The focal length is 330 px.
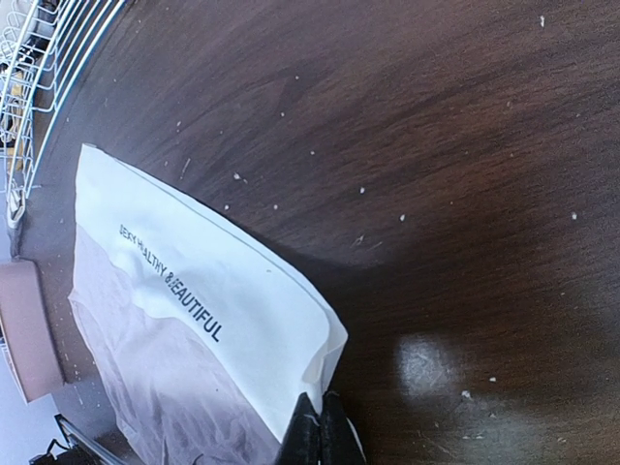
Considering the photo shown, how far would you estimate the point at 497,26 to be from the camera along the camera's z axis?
0.281ft

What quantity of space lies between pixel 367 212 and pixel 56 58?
1.419 ft

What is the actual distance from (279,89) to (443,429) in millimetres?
158

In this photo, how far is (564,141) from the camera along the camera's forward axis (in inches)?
3.19

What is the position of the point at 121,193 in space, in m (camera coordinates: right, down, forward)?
(-0.134, -0.026, 0.202)

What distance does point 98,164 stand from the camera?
8.71 inches

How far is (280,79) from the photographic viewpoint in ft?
0.430

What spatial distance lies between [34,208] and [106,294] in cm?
30.6

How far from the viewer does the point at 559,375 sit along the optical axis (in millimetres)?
86

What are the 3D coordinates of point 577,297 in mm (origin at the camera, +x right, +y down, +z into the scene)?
(87, 22, 83)

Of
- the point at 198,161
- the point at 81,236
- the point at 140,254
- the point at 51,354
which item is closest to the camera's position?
the point at 198,161

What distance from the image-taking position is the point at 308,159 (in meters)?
0.128

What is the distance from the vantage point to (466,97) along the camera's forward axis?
0.095 meters

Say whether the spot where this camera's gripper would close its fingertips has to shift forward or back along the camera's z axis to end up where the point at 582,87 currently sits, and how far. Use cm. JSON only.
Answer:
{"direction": "back", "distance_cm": 1.8}

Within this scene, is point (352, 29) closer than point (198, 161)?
Yes

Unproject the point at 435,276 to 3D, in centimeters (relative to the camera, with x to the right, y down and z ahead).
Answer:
(4.2, 1.6, 10.8)

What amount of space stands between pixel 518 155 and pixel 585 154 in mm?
24

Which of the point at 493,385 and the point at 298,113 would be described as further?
the point at 298,113

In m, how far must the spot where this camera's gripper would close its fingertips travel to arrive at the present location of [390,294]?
0.048

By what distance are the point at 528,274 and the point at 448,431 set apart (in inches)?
2.80

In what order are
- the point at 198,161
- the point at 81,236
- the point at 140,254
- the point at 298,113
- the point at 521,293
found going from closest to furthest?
the point at 521,293, the point at 298,113, the point at 198,161, the point at 140,254, the point at 81,236

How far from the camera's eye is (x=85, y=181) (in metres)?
0.233

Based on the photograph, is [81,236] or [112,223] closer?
[112,223]

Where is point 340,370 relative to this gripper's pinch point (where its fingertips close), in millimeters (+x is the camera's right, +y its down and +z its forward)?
(9, 5, 39)

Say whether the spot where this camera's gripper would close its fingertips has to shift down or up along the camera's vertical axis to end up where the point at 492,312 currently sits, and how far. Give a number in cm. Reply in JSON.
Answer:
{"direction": "up", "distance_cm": 2.7}

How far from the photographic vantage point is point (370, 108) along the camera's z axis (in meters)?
0.113

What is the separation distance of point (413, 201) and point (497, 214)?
0.096ft
